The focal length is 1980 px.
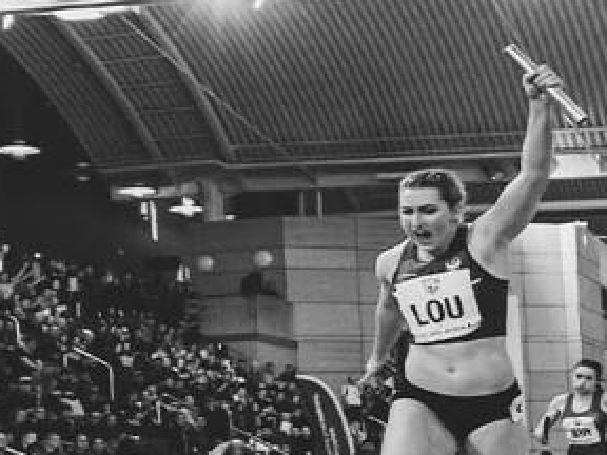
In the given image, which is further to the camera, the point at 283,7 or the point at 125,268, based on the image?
the point at 125,268

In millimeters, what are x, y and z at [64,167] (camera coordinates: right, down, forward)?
(-5621, -1411, 46469)

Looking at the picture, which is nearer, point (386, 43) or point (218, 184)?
point (386, 43)

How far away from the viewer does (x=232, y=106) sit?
4430 cm

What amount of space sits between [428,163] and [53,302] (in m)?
12.8

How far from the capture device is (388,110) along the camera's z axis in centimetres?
4408

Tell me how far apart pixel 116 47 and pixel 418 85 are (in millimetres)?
6487

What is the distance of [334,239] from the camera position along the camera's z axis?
48542 mm

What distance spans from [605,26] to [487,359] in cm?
3169

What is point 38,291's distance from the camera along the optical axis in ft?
126

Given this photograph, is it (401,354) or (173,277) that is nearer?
(401,354)

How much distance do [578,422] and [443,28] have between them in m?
24.4

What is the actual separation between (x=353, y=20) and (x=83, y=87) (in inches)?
292

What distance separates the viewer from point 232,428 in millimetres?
36923

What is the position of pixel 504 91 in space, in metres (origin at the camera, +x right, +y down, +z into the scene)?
(4.37, -2.95, 43.04)

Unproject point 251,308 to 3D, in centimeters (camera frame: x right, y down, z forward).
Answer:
(-123, 194, 4715)

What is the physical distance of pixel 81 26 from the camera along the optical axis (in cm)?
4081

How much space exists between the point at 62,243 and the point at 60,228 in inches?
14.6

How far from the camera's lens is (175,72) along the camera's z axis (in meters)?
43.2

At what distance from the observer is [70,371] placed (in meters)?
33.5

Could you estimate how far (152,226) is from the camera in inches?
1953
